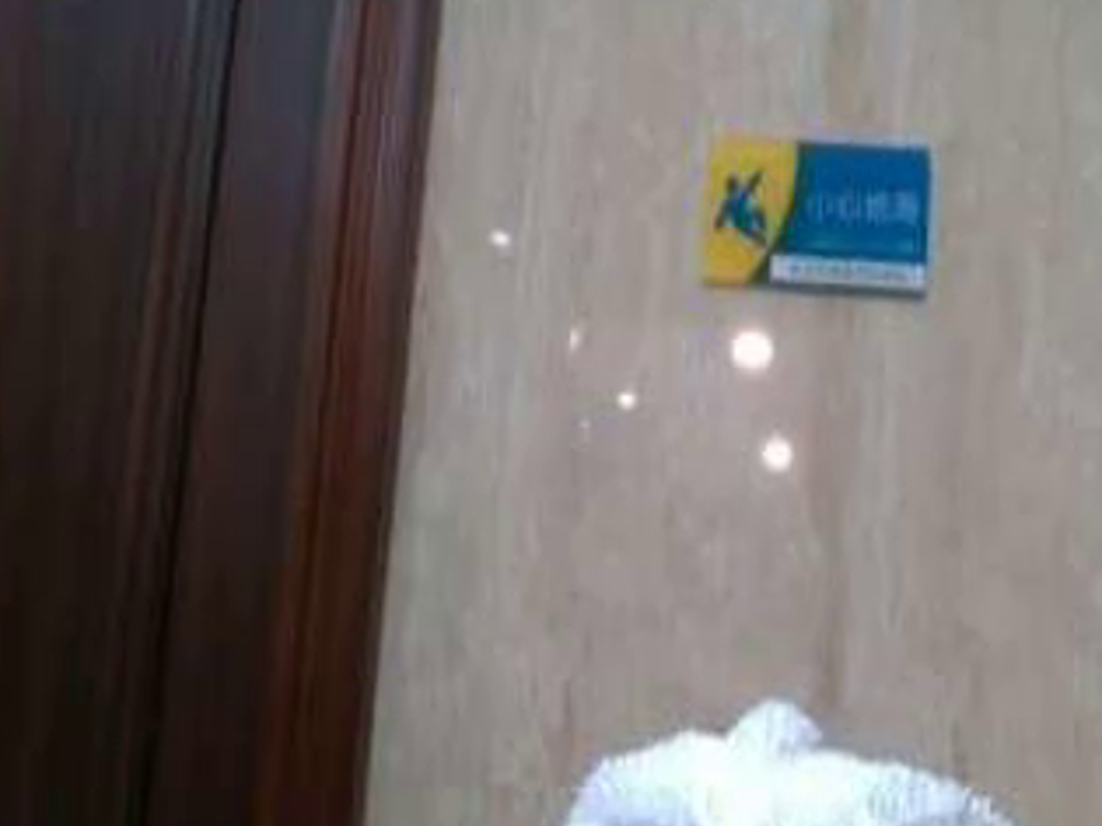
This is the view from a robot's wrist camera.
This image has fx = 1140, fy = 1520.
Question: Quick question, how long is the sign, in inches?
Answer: 4.8 inches

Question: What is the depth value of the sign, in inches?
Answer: 24.5 inches

